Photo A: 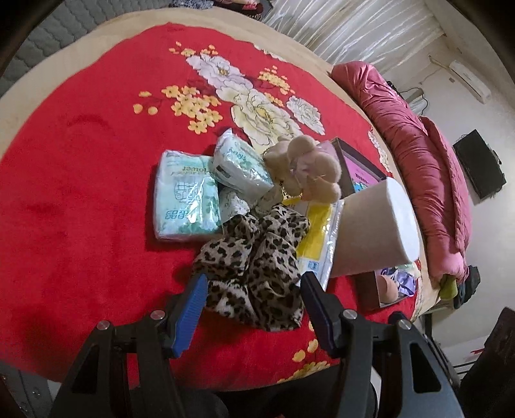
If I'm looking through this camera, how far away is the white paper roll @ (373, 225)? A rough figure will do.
15 cm.
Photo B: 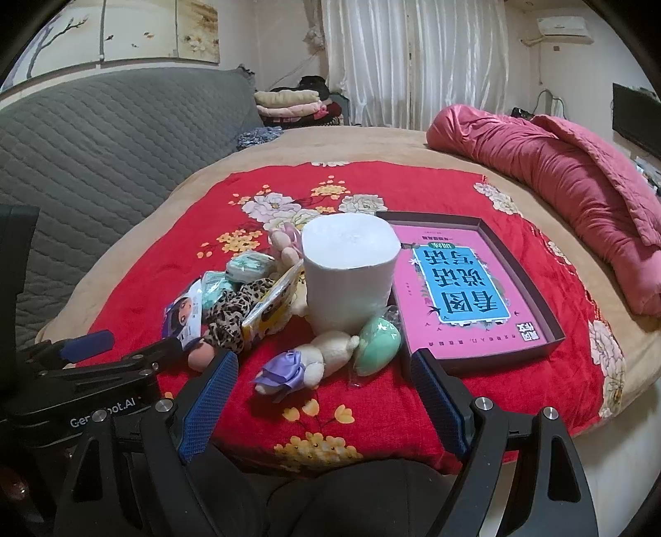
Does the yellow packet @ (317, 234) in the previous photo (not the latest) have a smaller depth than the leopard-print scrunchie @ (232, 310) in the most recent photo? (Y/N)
Y.
